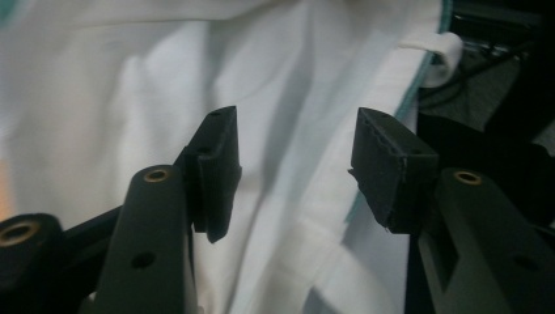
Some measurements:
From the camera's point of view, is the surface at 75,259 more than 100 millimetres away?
No.
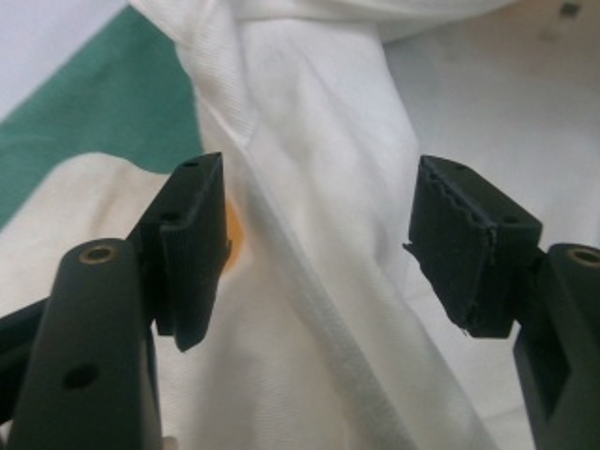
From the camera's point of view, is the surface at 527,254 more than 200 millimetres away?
No.
